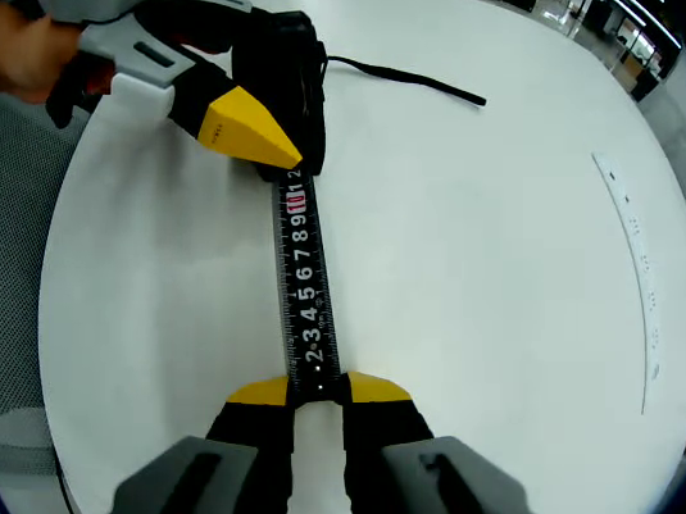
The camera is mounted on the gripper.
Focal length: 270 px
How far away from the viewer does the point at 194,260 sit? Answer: 0.141 m
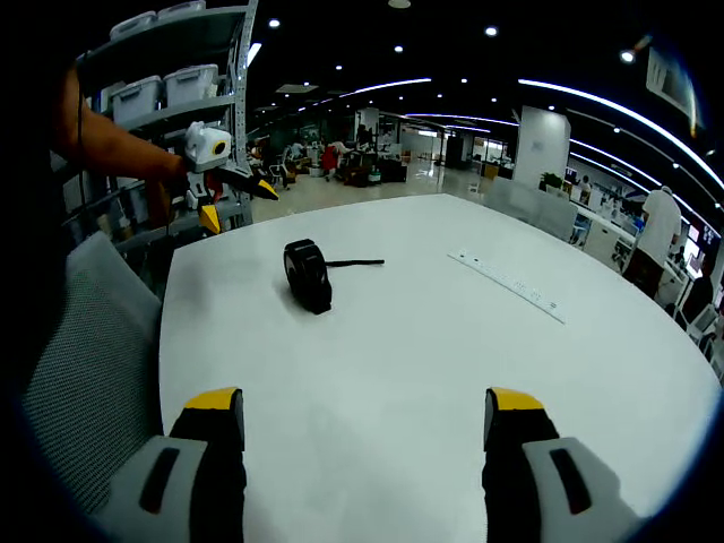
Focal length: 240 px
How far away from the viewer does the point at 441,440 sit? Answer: 0.184 m
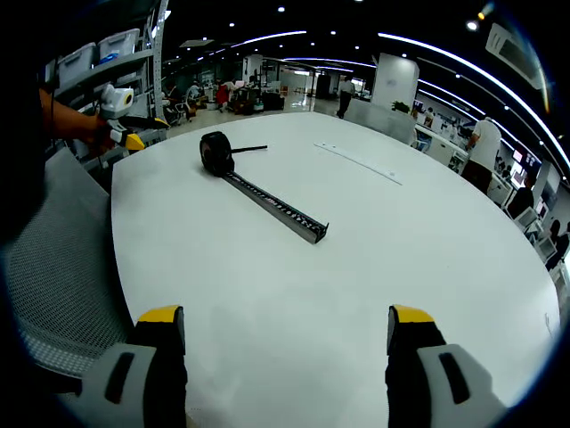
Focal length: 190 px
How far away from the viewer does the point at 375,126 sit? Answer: 0.932 m
